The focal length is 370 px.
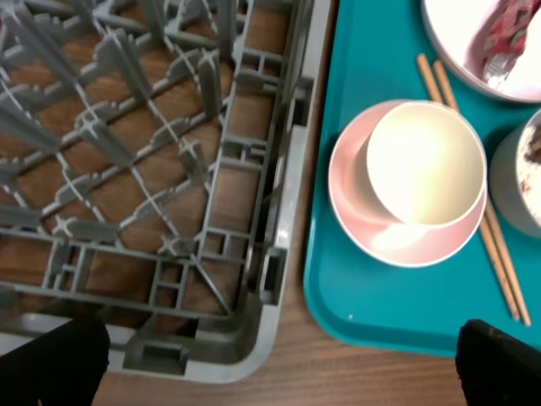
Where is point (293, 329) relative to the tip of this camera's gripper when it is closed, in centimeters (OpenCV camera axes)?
(1.5, 6.4, 18.7)

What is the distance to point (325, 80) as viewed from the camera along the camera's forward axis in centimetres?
30.5

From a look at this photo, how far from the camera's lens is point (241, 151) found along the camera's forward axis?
283mm

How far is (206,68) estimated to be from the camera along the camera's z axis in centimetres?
20.7

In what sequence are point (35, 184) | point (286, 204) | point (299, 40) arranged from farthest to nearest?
point (35, 184)
point (299, 40)
point (286, 204)

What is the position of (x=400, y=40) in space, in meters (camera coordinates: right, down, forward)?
(0.116, -0.145, 0.320)

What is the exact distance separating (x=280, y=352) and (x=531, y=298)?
223 mm

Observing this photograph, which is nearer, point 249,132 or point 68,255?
point 68,255

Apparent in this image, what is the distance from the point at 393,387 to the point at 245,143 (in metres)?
0.224

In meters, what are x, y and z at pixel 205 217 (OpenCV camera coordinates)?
(-0.047, 0.010, 0.268)

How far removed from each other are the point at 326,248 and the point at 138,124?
0.576 feet

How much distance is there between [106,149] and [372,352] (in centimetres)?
24.3

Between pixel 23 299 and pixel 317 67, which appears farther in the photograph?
pixel 23 299

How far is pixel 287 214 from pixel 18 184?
8.16 inches

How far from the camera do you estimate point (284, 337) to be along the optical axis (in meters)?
0.280

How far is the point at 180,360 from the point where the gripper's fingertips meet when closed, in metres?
0.114

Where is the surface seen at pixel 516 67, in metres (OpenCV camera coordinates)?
(0.224, -0.124, 0.322)

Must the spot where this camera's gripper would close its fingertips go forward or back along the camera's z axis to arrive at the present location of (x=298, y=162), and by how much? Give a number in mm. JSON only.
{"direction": "forward", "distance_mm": 98}

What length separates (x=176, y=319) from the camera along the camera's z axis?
263 millimetres

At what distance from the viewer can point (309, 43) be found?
20.2cm

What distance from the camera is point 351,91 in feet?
1.011

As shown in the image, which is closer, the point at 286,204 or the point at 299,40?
the point at 286,204

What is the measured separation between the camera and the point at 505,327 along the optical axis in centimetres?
30.1

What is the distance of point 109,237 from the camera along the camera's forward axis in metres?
0.248

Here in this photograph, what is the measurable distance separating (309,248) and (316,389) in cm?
11.0

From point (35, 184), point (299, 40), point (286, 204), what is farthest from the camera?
point (35, 184)

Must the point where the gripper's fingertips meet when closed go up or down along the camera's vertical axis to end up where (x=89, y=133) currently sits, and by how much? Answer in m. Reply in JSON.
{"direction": "up", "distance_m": 0.071}
